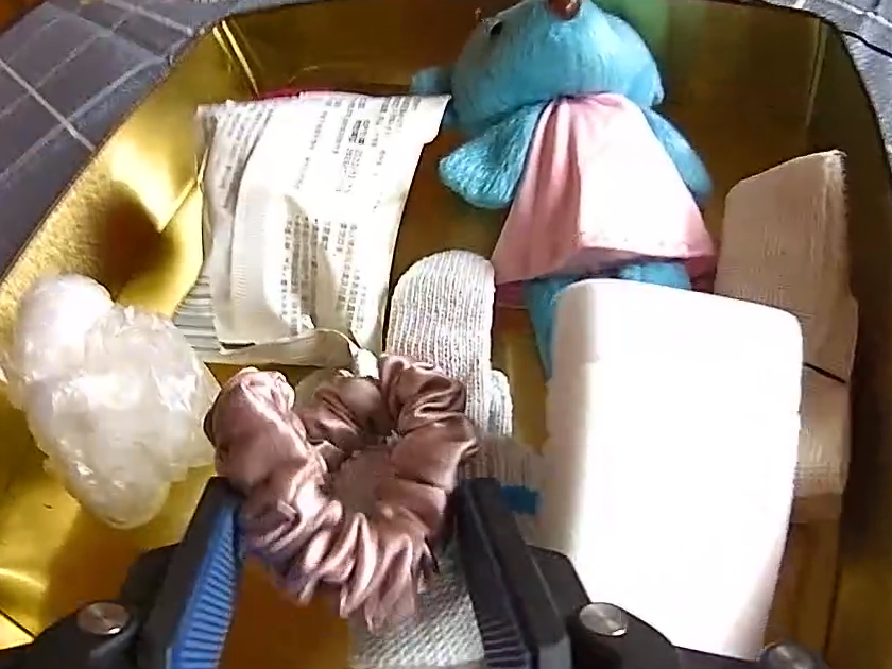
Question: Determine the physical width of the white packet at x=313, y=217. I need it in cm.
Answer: 5.9

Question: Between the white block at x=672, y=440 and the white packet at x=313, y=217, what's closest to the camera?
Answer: white block

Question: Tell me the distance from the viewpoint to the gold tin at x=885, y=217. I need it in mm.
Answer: 128

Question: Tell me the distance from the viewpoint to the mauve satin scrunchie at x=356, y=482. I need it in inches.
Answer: 5.0

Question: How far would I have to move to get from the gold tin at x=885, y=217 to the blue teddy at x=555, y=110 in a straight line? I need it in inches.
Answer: 4.1

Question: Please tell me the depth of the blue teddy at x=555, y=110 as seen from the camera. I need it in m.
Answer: 0.185

